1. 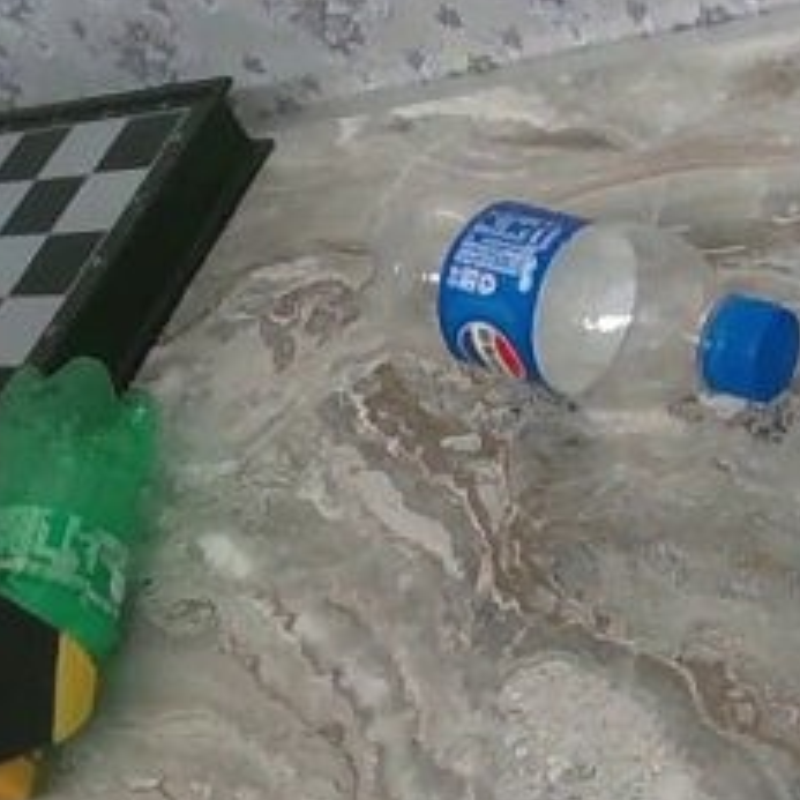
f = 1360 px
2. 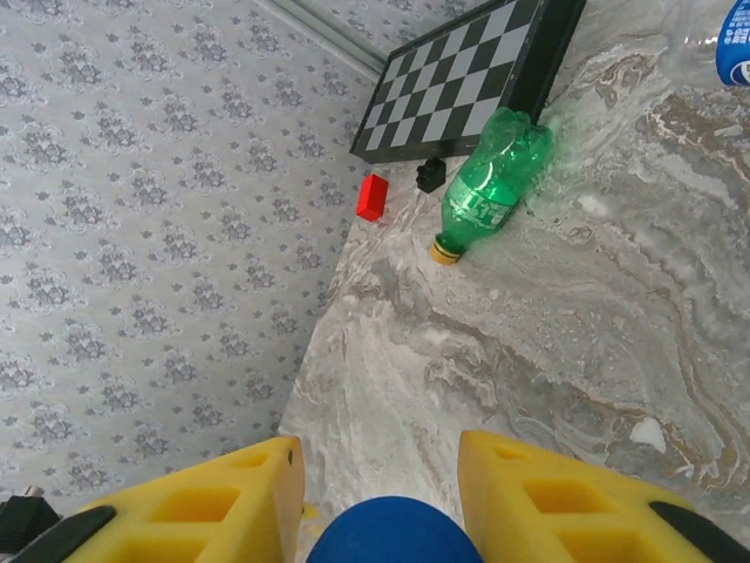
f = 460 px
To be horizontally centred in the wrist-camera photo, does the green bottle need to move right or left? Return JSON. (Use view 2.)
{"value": "left"}

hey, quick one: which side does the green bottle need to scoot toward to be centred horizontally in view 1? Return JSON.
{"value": "right"}

